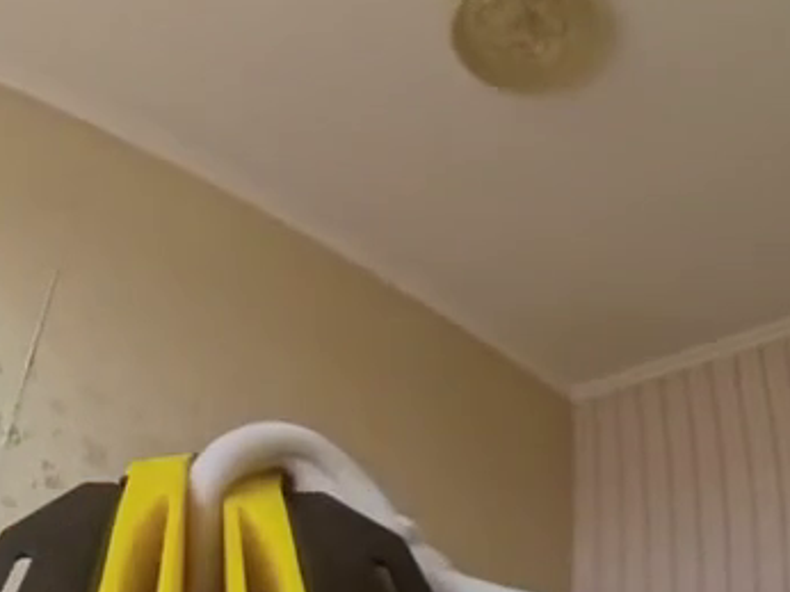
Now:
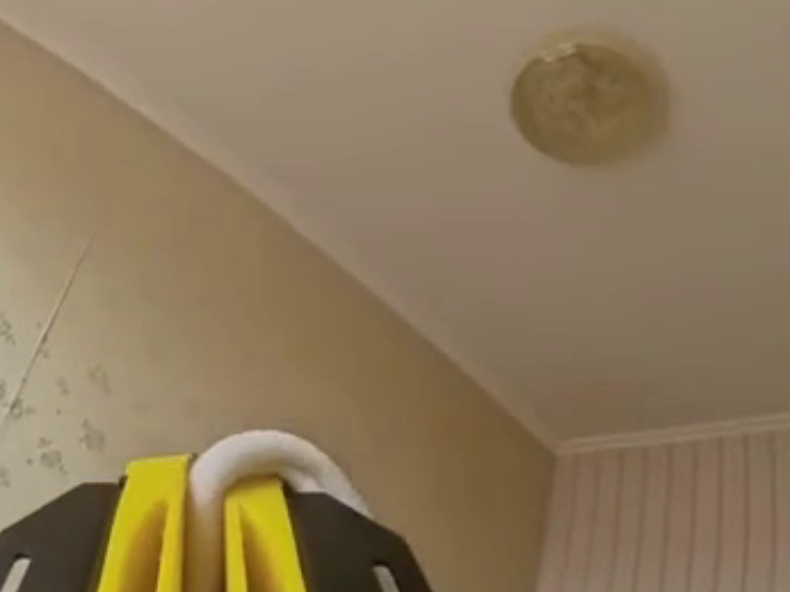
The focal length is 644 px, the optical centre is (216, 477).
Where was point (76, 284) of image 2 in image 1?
[52, 304]
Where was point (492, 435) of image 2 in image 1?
[505, 388]
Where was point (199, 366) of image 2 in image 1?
[189, 365]
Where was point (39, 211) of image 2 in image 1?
[6, 239]
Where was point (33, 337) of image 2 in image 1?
[16, 363]
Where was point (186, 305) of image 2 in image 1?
[166, 306]
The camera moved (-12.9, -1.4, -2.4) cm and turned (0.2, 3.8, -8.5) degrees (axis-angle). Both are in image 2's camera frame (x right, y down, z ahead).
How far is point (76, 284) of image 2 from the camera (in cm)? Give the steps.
In image 1: (52, 304)
Lens distortion: small
With the camera's turn undone = (52, 304) rotated by (-0.2, -3.8, 8.5) degrees = (34, 277)
Disparity in x = 34 - 76 = -42 px
Pixels from centre = 34 - 216 = -182 px
Depth = (focal length * move right - pixels from centre * move ahead) / disparity = (644 * (-12.9) - (-182) * (-2.4)) / (-42) = (-8307.6 - 436.8) / (-42) = -8744.4 / (-42) = 208.2 cm
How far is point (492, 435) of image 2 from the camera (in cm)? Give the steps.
In image 1: (505, 388)
Lens distortion: too large to triangulate
Estimated depth ≈ 325.3 cm
